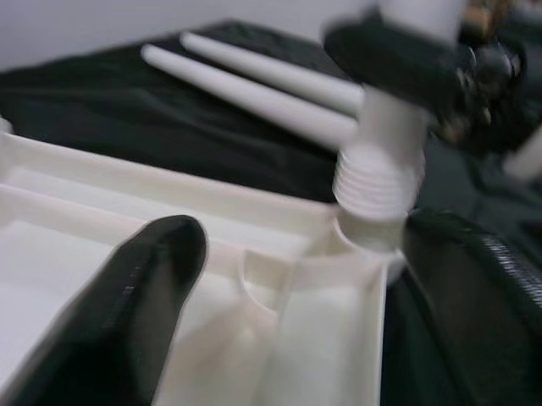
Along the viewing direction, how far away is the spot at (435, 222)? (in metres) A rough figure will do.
Somewhere near 0.09 metres.
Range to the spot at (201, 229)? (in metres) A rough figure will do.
0.10 metres, roughly.
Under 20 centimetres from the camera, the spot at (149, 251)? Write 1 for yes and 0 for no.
1
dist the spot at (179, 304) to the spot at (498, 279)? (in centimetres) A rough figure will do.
Somewhere around 7 centimetres.
